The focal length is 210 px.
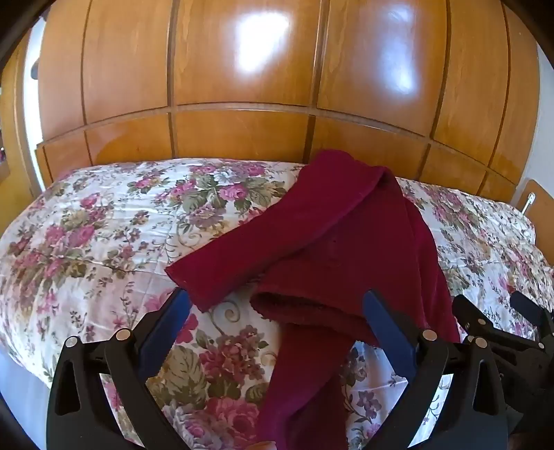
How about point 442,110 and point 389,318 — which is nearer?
point 389,318

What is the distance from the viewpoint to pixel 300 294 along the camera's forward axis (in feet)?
0.56

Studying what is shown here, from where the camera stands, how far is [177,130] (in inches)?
19.62

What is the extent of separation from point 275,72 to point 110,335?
579mm

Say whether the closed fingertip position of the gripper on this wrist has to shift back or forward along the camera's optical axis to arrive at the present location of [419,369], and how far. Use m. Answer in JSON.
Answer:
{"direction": "back", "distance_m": 0.084}

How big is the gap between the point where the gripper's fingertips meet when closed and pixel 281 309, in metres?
0.06

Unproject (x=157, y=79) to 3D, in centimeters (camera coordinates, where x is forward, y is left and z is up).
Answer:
(39.5, 31.9, 40.6)

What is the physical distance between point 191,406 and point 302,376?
0.10m

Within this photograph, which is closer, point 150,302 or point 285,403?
point 285,403

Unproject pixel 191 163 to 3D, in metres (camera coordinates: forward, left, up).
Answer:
(0.461, 0.204, 0.163)

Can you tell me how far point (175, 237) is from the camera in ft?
0.91

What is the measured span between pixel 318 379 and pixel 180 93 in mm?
629

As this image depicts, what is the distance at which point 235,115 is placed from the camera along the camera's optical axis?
483 millimetres

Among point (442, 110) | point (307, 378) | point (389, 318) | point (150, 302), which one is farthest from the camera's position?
point (442, 110)

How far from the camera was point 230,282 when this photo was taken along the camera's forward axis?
186 millimetres

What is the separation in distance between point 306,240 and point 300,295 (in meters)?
0.07

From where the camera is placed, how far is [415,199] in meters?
0.42

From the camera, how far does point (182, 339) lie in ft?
0.55

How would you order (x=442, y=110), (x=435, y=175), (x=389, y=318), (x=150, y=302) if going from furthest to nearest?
(x=435, y=175)
(x=442, y=110)
(x=150, y=302)
(x=389, y=318)

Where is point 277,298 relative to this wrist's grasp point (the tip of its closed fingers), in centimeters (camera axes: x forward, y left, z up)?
(5.4, 0.0, -2.5)

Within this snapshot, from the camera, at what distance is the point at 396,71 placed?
14.81 inches

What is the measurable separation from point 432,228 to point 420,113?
36.1 centimetres

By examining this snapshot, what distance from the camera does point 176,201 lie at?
0.34 meters

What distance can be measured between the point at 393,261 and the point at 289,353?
146 mm

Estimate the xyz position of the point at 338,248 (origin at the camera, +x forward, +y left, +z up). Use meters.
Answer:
(0.226, -0.067, -0.017)

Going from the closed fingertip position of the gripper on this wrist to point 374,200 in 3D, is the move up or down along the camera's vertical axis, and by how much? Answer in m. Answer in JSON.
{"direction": "up", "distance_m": 0.081}

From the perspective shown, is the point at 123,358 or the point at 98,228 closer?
the point at 123,358
